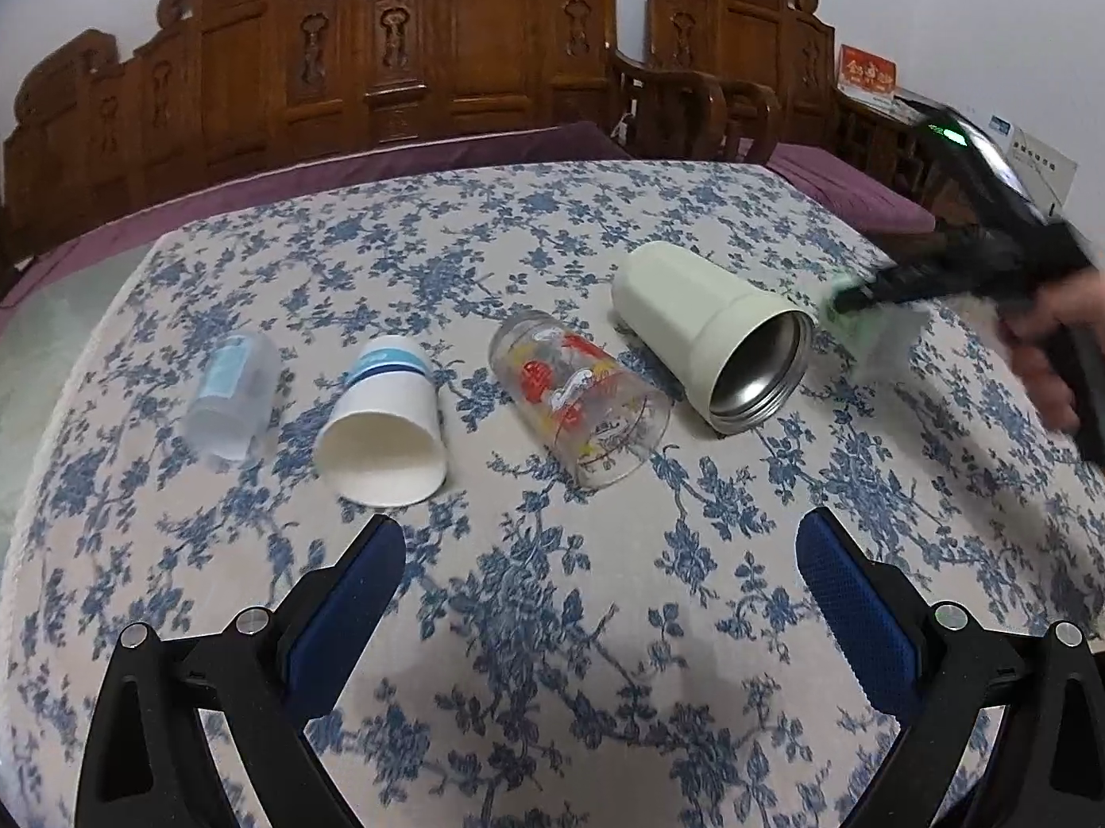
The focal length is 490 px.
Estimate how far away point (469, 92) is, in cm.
108.3
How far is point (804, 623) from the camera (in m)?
0.22
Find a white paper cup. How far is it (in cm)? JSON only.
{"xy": [389, 419], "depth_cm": 21.9}
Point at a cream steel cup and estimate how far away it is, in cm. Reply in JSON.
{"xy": [707, 332], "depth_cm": 27.3}
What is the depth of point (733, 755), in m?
0.17
